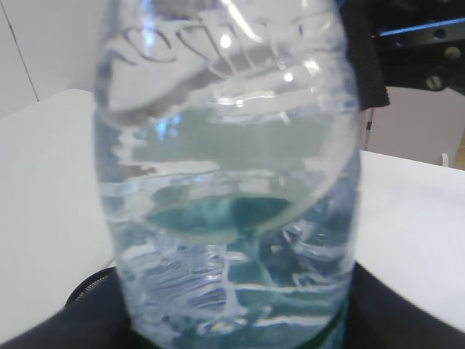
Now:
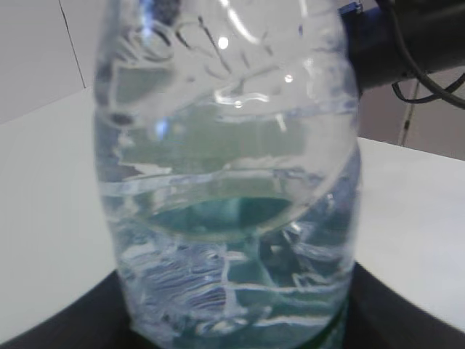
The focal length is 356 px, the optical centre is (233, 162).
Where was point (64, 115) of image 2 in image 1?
[14, 130]
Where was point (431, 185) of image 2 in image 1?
[385, 188]
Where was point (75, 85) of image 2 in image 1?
[27, 97]
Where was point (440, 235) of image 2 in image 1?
[395, 238]
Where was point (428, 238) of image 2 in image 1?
[383, 241]
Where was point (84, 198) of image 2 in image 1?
[32, 219]
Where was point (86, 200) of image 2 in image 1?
[34, 221]
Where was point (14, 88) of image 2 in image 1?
out of view
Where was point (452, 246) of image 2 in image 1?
[406, 249]
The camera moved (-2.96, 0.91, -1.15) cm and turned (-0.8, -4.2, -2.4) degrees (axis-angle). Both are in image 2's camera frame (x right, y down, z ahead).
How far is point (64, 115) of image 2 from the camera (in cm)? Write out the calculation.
Match in image 1: (14, 130)
Lens distortion: small
Corrected for the turn = (14, 130) rotated by (0.8, 4.2, 2.4) degrees = (50, 118)
Disparity in x = 50 − 64 = -14 px
Pixels from centre = 50 − 233 = -183 px
Depth = (focal length × move right − pixels from centre × move ahead) / disparity = (356 × (-2.96) − (-183) × (-1.15)) / (-14) = (-1053.76 − 210.45) / (-14) = -1264.21 / (-14) = 90.3 cm
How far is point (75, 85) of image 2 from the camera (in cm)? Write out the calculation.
Match in image 1: (27, 97)
Lens distortion: small
Corrected for the turn = (27, 97) rotated by (0.8, 4.2, 2.4) degrees = (63, 87)
Disparity in x = 63 − 75 = -12 px
Pixels from centre = 63 − 233 = -170 px
Depth = (focal length × move right − pixels from centre × move ahead) / disparity = (356 × (-2.96) − (-170) × (-1.15)) / (-12) = (-1053.76 − 195.5) / (-12) = -1249.26 / (-12) = 104.1 cm
